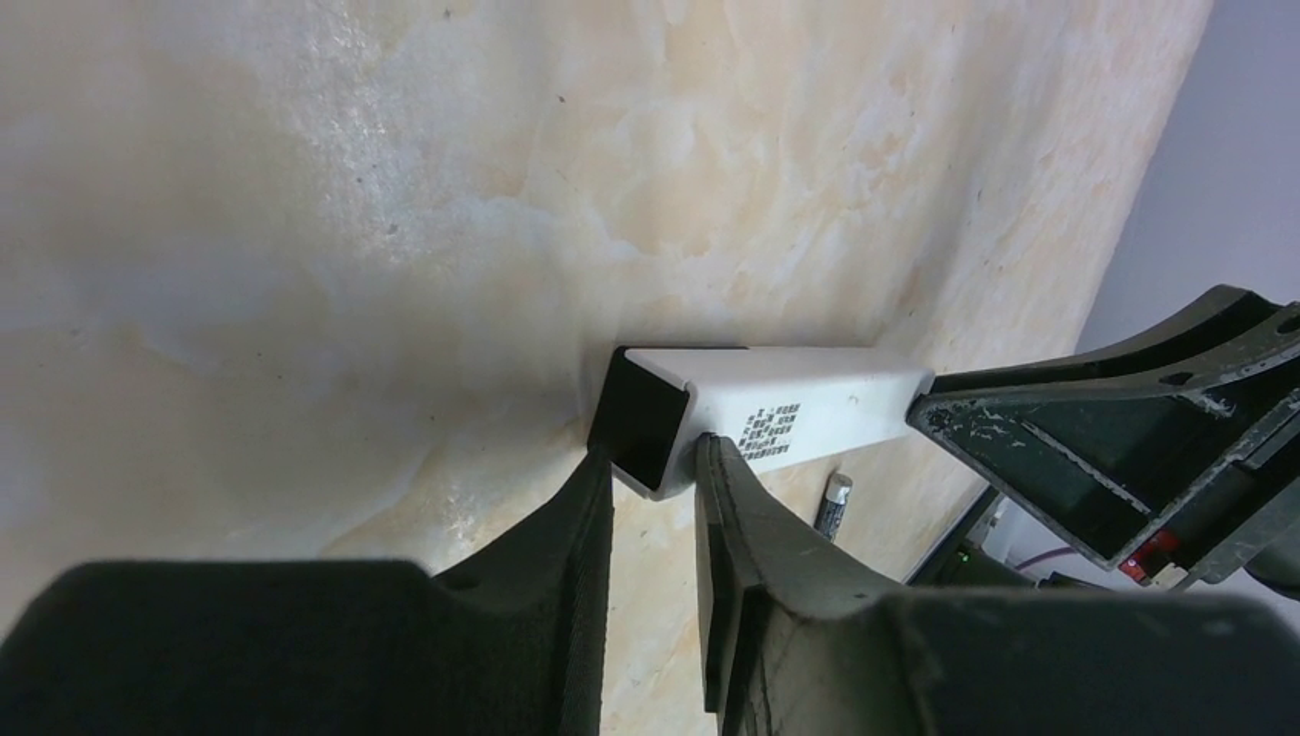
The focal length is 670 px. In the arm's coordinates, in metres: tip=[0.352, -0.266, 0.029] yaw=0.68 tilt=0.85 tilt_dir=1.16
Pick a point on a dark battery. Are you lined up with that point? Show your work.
Dark battery: at (836, 505)
Spot straight below the gripper: (660, 453)
Offset right in the image ≈ 0.126 m
Offset up in the image ≈ -0.105 m
Image right, in the arm's axes = (cos(yaw), sin(yaw)) = (cos(0.68), sin(0.68)) = (0.778, 0.629)
Image up, in the arm's axes = (-sin(yaw), cos(yaw)) = (-0.629, 0.778)
Move = offset right * image right + offset up * image up = 0.126 * (0.778, 0.629) + (-0.105) * (-0.629, 0.778) = (0.164, -0.002) m
Goal = tip + move = (0.352, -0.266) + (0.164, -0.002) = (0.516, -0.268) m
Length of the move = sqrt(0.164^2 + (-0.002)^2) = 0.164 m
Lined up (within 0.02 m)? 0.164 >= 0.02, so no
